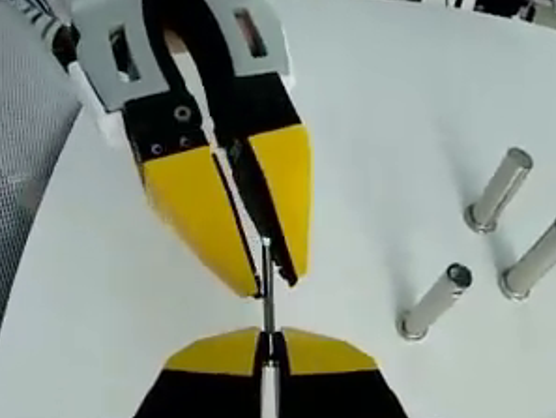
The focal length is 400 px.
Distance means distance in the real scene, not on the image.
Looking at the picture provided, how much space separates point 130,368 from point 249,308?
0.238 ft

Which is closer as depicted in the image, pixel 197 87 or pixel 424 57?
pixel 197 87

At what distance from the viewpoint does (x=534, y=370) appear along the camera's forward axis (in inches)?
7.57

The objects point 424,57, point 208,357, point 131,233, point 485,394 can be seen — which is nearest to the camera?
point 208,357

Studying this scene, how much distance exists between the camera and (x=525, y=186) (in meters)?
0.28

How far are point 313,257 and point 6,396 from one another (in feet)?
0.65

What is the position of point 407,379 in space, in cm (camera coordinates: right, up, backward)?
(7.0, -9.3, -19.3)

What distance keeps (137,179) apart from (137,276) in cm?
7.7

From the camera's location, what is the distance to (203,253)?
109 millimetres

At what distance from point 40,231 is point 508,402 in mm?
307

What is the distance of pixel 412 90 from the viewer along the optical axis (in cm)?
35.3

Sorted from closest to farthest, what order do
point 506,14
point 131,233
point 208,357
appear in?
point 208,357, point 131,233, point 506,14

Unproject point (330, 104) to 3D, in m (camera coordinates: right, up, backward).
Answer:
(0.046, 0.088, -0.329)

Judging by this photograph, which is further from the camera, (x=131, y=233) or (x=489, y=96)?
(x=489, y=96)

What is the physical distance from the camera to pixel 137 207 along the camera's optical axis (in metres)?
0.25

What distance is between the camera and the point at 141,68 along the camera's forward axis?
0.379ft

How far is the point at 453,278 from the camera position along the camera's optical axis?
161 millimetres

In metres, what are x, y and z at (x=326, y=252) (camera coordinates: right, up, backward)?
(0.030, -0.026, -0.239)

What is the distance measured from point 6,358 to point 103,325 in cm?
6.4

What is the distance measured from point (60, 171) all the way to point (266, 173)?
0.697ft

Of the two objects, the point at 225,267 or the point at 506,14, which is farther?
the point at 506,14

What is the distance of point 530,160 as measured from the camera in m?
0.21

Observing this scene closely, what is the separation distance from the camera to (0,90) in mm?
237
